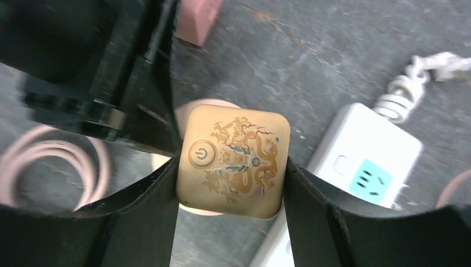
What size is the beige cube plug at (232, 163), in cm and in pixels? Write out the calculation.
True span ≈ 5.3 cm
Endpoints: (226, 213), (240, 109)
Apparent span = sqrt((240 - 226)^2 + (213 - 109)^2) = 105 px
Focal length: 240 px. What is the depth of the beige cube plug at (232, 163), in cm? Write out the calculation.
Distance from the camera = focal length * true span / apparent span = 240 * 5.3 / 105 = 12.1 cm
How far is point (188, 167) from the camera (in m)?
0.120
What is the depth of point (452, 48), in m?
0.269
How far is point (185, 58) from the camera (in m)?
0.245
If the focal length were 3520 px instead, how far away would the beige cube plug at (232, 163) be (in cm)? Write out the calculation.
Distance from the camera = focal length * true span / apparent span = 3520 * 5.3 / 105 = 177.7 cm
